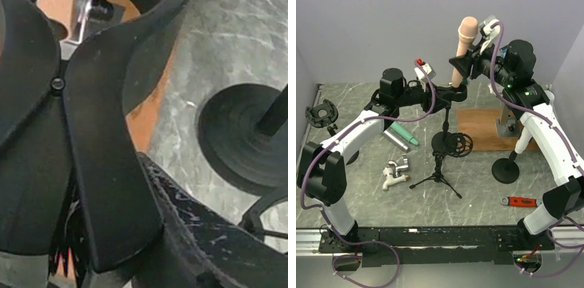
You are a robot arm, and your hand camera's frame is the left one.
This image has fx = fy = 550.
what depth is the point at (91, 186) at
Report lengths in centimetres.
9.9 cm
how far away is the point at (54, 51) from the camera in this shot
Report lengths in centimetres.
11.0 cm
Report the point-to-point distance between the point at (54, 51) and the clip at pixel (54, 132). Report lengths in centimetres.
1.7 cm
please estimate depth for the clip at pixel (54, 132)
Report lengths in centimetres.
10.5 cm
